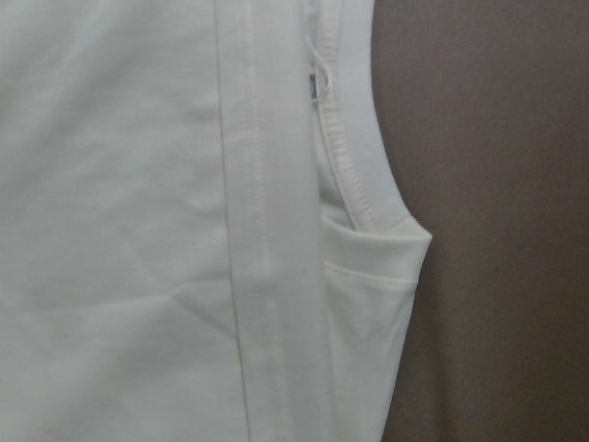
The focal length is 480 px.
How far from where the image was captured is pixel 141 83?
0.24m

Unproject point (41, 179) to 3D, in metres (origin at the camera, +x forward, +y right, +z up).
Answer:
(0.243, -0.127, 0.021)

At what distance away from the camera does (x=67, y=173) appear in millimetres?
242

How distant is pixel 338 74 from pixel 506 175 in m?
0.10

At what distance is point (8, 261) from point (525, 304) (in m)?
0.25

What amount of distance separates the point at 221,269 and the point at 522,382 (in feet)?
0.50

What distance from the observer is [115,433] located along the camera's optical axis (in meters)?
0.23

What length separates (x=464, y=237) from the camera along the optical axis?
234 millimetres

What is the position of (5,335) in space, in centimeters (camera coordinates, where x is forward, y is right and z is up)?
(23.5, -14.0, -5.5)

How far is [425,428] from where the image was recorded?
22.7cm

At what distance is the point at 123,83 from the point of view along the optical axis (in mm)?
245

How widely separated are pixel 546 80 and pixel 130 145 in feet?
0.69

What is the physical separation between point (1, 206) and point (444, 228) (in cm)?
22.0

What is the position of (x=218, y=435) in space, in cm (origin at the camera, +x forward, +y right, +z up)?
(22.7, -3.6, -10.0)

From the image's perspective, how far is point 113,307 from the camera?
0.770ft

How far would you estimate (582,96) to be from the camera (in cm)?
23.7

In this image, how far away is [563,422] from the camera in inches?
8.83

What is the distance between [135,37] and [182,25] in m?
0.03
